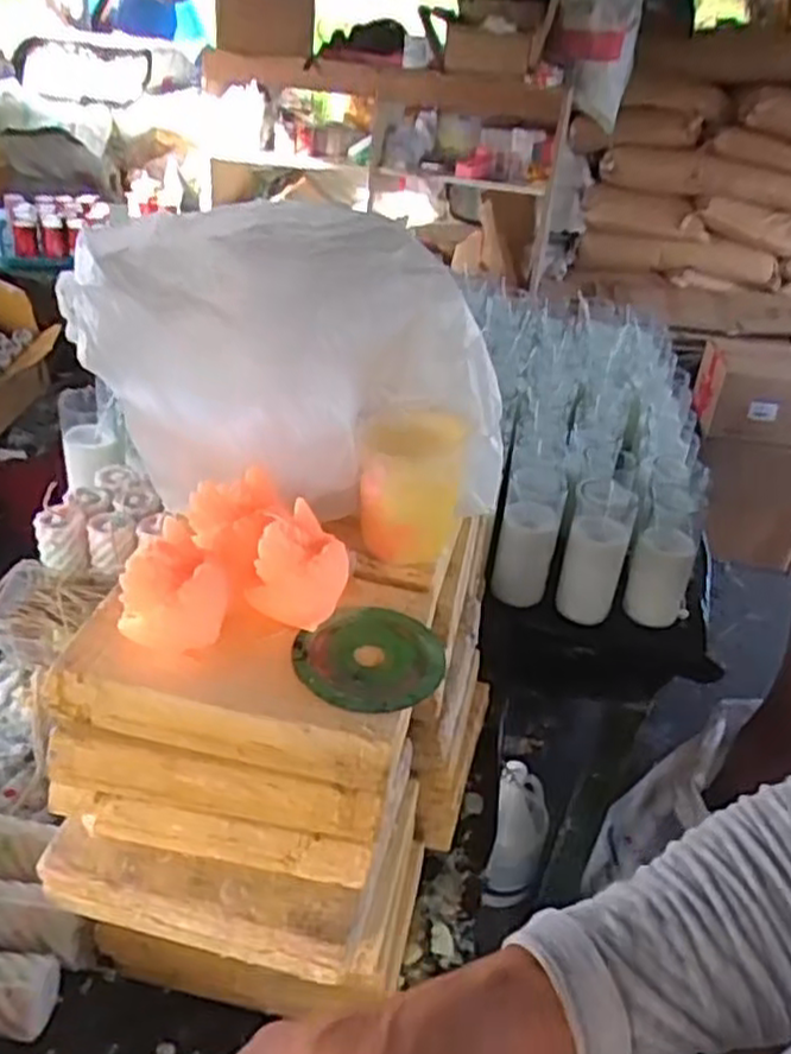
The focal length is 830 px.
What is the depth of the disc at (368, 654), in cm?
52.8
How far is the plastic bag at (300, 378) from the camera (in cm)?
58.4
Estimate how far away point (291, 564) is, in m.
0.509
